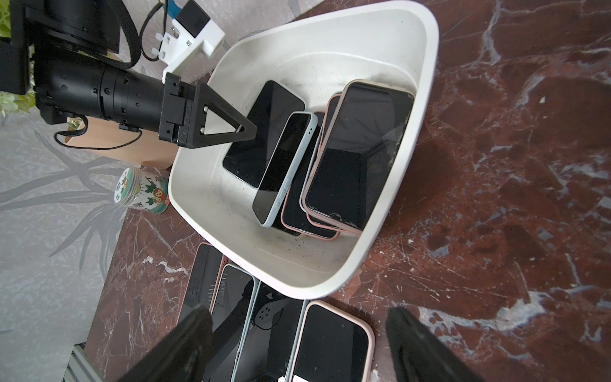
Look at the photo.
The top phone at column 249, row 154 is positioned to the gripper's left.
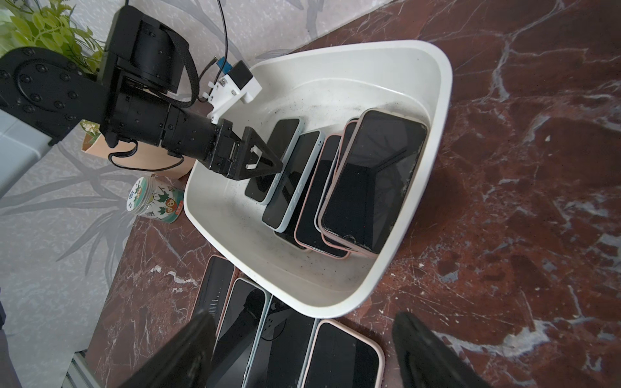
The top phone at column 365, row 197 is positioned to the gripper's right.
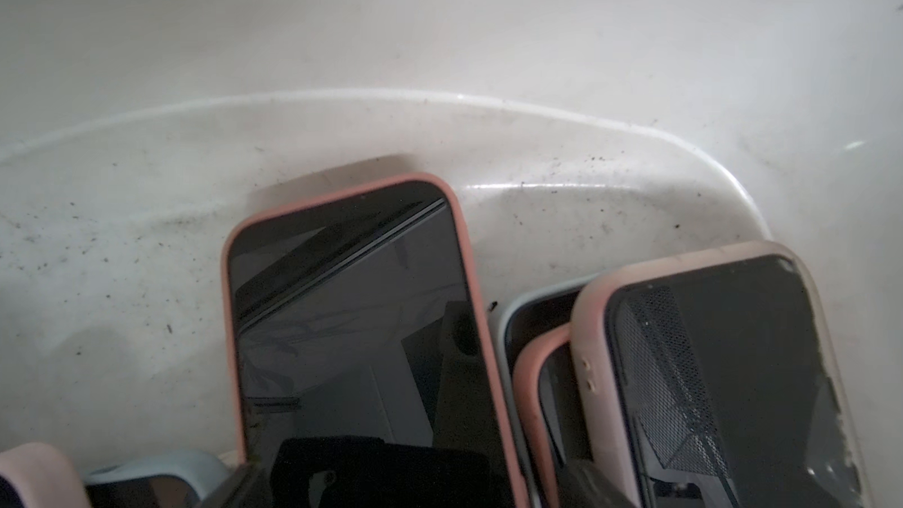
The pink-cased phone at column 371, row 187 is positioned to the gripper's left.
